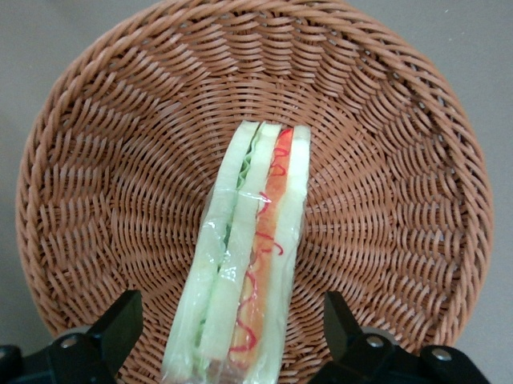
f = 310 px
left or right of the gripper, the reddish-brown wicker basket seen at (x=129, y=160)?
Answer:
left
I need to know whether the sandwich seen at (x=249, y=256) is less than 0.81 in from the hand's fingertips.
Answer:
nope
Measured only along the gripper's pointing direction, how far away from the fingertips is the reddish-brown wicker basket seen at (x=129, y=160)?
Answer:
3.1 in
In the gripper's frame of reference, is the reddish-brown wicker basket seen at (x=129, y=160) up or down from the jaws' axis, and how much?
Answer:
2.6 in up
